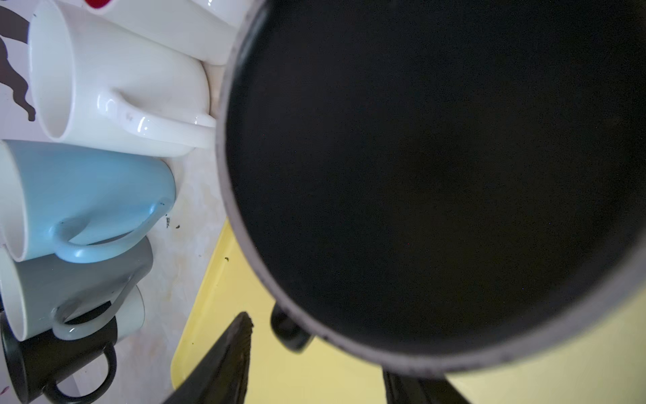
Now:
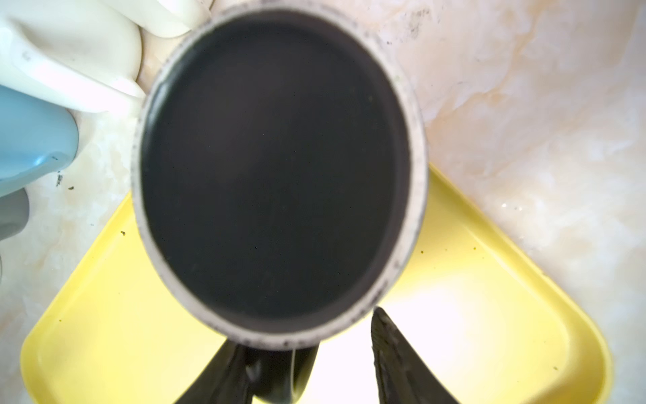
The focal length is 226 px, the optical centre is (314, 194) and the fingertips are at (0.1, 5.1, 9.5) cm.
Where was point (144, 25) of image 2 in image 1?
[206, 59]
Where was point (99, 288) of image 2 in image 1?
[217, 312]
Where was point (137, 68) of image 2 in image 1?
[207, 102]
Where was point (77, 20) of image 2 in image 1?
[156, 72]
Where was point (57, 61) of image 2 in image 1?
[151, 113]
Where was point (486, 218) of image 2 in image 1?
out of view
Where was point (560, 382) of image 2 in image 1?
out of view
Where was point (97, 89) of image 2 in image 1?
[183, 129]
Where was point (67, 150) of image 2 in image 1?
[169, 195]
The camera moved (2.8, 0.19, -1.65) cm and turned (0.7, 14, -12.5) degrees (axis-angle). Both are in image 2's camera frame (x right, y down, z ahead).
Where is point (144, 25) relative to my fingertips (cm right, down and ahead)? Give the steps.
Match in image 1: (206, 59)
Lens distortion: small, but non-square pixels can throw off triangulation
Estimated depth ≈ 16.7 cm
Right of the camera ≈ -12.6 cm
Down from the camera ≈ -11.6 cm
From the fingertips = (right, down, depth) - fingertips = (-12.6, -11.6, 16.7) - (0.1, 5.1, 9.5) = (-12.7, -16.7, 7.2) cm
Between the fingers? no
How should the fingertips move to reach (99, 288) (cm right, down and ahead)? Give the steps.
Match in image 1: (217, 312)
Lens distortion: small, but non-square pixels can throw off triangulation
Estimated depth ≈ 20.8 cm
Right of the camera ≈ -19.8 cm
Down from the camera ≈ 8.1 cm
From the fingertips = (right, down, depth) - fingertips = (-19.8, 8.1, 20.8) - (0.1, 5.1, 9.5) = (-19.9, 3.0, 11.3) cm
Between the fingers? no
